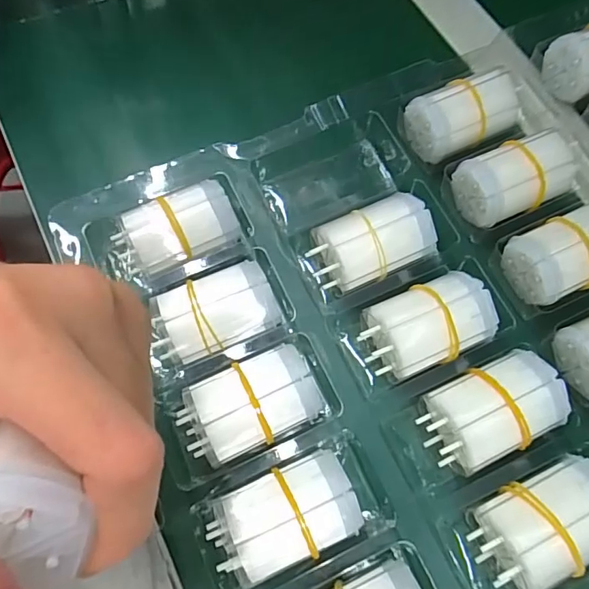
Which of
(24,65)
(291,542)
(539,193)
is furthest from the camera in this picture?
(24,65)

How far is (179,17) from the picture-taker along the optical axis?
388 mm

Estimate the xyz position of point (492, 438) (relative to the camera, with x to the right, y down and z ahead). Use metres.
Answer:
(0.089, 0.065, 0.222)

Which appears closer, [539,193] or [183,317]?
[183,317]

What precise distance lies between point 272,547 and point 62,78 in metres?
0.354

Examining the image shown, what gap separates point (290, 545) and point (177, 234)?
0.158 metres

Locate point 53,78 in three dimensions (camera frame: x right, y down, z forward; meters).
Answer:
(-0.179, -0.161, 0.366)

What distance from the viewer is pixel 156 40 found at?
38.8 cm

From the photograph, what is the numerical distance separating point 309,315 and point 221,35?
258 mm

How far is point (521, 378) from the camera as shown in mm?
228

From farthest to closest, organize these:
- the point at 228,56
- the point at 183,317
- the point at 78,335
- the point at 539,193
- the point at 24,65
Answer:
1. the point at 228,56
2. the point at 24,65
3. the point at 539,193
4. the point at 183,317
5. the point at 78,335

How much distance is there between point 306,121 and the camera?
29.5 centimetres

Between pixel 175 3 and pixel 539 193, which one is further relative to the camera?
pixel 175 3

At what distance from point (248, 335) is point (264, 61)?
260 mm

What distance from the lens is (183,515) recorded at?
0.859ft

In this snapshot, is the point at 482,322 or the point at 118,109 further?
the point at 118,109

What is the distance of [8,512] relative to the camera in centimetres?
9.6

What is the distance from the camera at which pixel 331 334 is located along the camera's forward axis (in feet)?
0.909

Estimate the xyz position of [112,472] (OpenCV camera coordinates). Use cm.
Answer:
(-3.7, 3.6, 10.0)

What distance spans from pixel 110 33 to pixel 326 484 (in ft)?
1.188

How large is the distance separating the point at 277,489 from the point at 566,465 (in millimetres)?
131

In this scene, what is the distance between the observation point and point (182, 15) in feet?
1.274

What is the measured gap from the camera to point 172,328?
23.9cm
